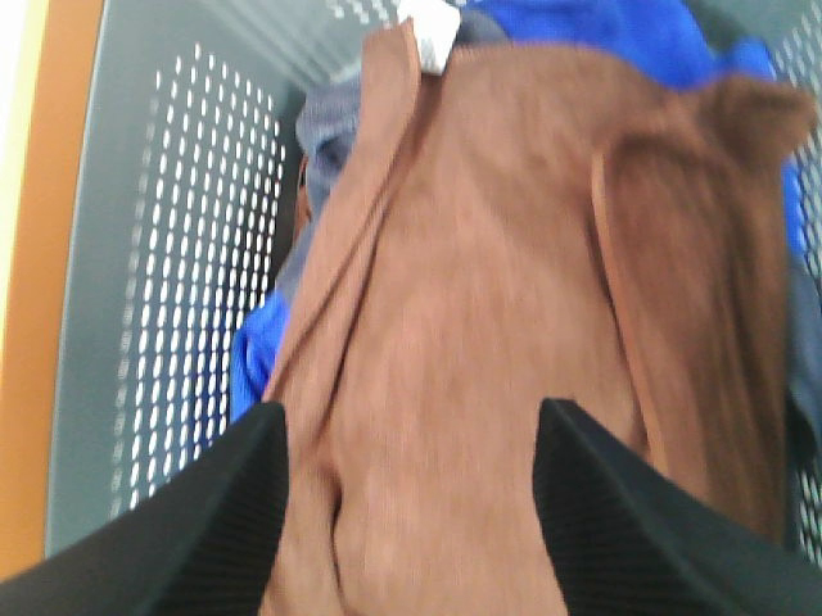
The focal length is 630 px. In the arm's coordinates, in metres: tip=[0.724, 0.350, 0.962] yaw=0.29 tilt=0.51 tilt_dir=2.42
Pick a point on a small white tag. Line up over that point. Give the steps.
Small white tag: at (429, 32)
Where the gripper would land: (486, 389)
Gap right in the image ≈ -0.034 m
Gap up in the image ≈ 0.151 m
Image right, in the arm's axes = (cos(yaw), sin(yaw)) = (cos(0.29), sin(0.29)) = (0.958, 0.286)
Image up, in the arm's axes = (-sin(yaw), cos(yaw)) = (-0.286, 0.958)
Move = gap right × image right + gap up × image up = -0.034 × (0.958, 0.286) + 0.151 × (-0.286, 0.958) = (-0.076, 0.135) m
Target = tip + move = (0.724, 0.350) + (-0.076, 0.135) = (0.648, 0.485) m
Length of the move = √((-0.076)² + 0.135²) = 0.155 m
Lined up before the move (within 0.02 m)? 0.155 ≥ 0.02, so no
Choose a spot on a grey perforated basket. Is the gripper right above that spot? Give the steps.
Grey perforated basket: at (181, 240)
Where the gripper would land: (486, 389)
Gap right in the image ≈ -0.134 m
Gap up in the image ≈ 0.056 m
Image right, in the arm's axes = (cos(yaw), sin(yaw)) = (cos(0.29), sin(0.29)) = (0.958, 0.286)
Image up, in the arm's axes = (-sin(yaw), cos(yaw)) = (-0.286, 0.958)
Move = gap right × image right + gap up × image up = -0.134 × (0.958, 0.286) + 0.056 × (-0.286, 0.958) = (-0.144, 0.015) m
Target = tip + move = (0.724, 0.350) + (-0.144, 0.015) = (0.580, 0.365) m
Length of the move = √((-0.144)² + 0.015²) = 0.145 m
Lined up (within 0.02 m)? 0.145 ≥ 0.02, so no
